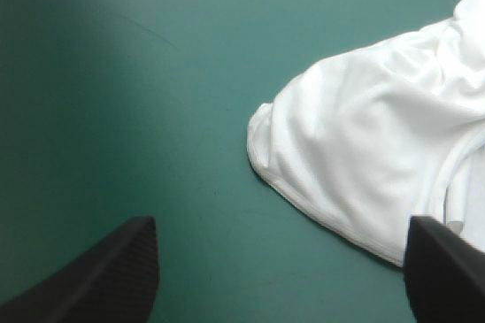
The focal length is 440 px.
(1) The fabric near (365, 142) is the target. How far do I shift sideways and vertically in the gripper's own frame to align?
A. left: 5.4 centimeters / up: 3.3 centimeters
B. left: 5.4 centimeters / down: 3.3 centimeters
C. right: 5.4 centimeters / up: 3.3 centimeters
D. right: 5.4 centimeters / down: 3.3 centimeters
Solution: D
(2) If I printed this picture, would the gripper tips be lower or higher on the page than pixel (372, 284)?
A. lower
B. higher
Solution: B
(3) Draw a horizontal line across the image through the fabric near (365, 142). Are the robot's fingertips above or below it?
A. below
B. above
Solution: A
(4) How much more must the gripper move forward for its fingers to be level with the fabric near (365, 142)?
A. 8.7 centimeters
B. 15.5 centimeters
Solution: B
